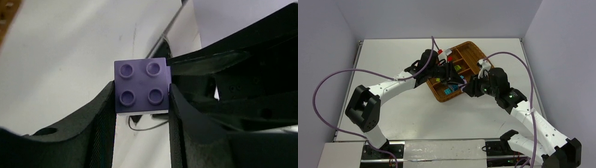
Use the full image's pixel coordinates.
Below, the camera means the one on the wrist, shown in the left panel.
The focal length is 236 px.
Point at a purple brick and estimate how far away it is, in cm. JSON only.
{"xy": [142, 80], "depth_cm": 13.1}
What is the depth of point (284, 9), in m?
0.161
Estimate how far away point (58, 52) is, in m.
0.322
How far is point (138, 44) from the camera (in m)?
0.494
